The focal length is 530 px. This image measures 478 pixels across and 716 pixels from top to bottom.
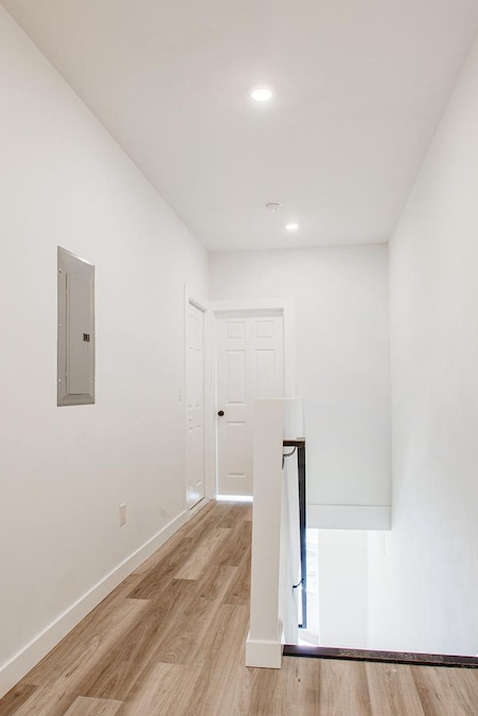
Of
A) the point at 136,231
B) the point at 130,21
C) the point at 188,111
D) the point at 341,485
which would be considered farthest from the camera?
the point at 341,485

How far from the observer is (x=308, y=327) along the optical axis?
5.48 m

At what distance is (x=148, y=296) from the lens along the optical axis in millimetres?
3692

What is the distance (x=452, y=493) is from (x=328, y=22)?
89.1 inches

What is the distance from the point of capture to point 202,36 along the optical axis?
230 centimetres

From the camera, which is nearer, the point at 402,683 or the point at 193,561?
the point at 402,683

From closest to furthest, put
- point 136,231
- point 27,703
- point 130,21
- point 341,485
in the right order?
point 27,703, point 130,21, point 136,231, point 341,485

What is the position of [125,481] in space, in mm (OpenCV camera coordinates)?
(-676, 740, 3106)

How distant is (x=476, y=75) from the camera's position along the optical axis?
2300 mm

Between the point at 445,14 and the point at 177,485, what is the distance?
3.37 meters

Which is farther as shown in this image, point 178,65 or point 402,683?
point 178,65

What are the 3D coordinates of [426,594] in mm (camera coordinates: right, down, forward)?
(1218, 1541, 3334)

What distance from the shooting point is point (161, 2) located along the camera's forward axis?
2.10 metres

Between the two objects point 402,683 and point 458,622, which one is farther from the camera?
point 458,622

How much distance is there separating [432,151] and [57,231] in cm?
221

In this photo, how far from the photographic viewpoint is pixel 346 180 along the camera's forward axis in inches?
152

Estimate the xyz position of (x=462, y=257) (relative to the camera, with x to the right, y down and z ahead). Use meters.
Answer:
(1.06, -0.47, 2.52)

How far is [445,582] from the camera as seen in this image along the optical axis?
9.32 feet

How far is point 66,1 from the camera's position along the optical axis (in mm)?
2074

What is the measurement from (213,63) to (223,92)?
0.78 ft

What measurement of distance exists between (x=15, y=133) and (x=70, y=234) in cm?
53

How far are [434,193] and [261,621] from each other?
99.7 inches

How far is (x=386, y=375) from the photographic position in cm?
531
